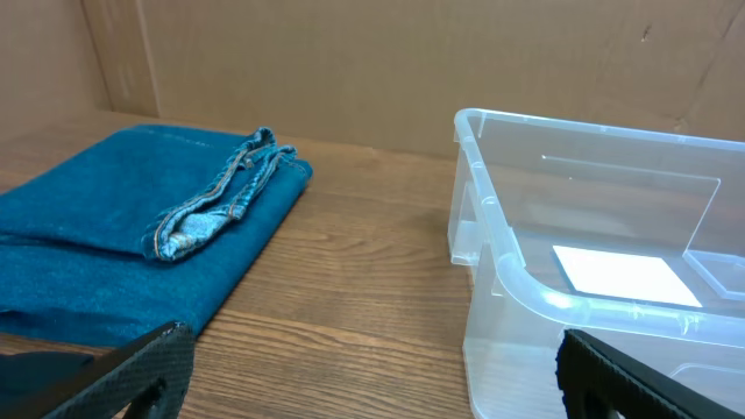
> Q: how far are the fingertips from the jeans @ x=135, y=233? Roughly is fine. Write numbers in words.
Twenty-seven centimetres.
